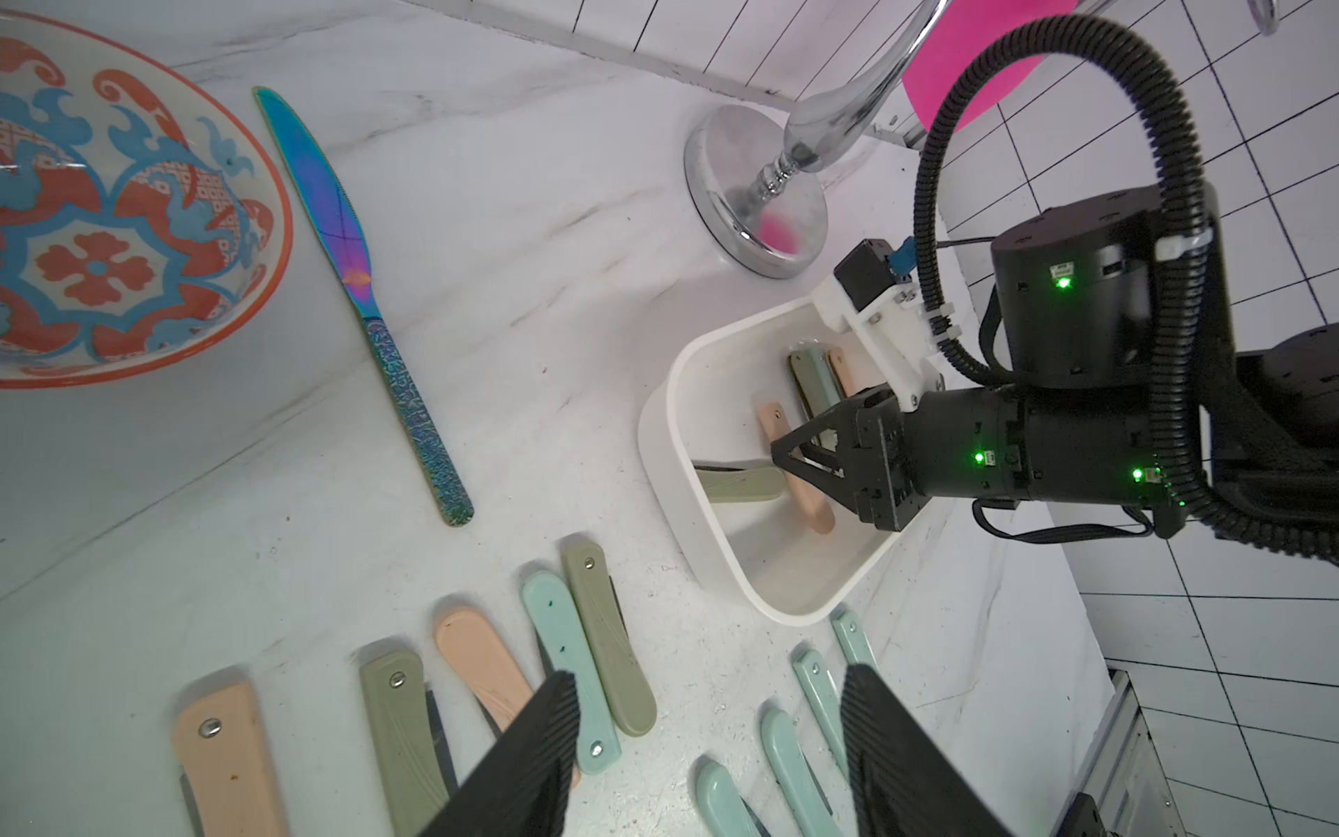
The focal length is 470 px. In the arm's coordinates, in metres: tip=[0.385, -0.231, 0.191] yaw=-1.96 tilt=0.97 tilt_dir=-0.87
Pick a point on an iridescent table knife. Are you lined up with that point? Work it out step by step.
Iridescent table knife: at (328, 204)
Going straight down, the gripper lands at: (501, 641)
Gap right in the picture ≈ -0.108 m
Gap up in the picture ≈ 0.191 m
Picture right, in the arm's axes = (cos(yaw), sin(yaw)) = (cos(-1.96), sin(-1.96)) = (-0.379, -0.925)
Picture up, in the arm's axes = (-sin(yaw), cos(yaw)) = (0.925, -0.379)
Move = gap right × picture right + gap up × picture up = -0.108 × (-0.379, -0.925) + 0.191 × (0.925, -0.379) = (0.218, 0.028) m
New position = tip + move = (0.385, -0.231) + (0.218, 0.028) = (0.603, -0.203) m
Distance to move = √(0.218² + 0.028²) = 0.220 m
Lined up (within 0.02 m)? 0.220 ≥ 0.02, so no
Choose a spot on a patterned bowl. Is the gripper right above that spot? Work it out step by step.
Patterned bowl: at (146, 216)
Going straight down, the gripper lands at: (501, 641)
Gap right in the picture ≈ -0.159 m
Gap up in the picture ≈ 0.154 m
Picture right, in the arm's axes = (cos(yaw), sin(yaw)) = (cos(-1.96), sin(-1.96)) = (-0.379, -0.925)
Picture up, in the arm's axes = (-sin(yaw), cos(yaw)) = (0.925, -0.379)
Move = gap right × picture right + gap up × picture up = -0.159 × (-0.379, -0.925) + 0.154 × (0.925, -0.379) = (0.203, 0.089) m
New position = tip + move = (0.385, -0.231) + (0.203, 0.089) = (0.588, -0.142) m
Distance to move = √(0.203² + 0.089²) = 0.222 m
Lined up (within 0.02 m)? 0.222 ≥ 0.02, so no
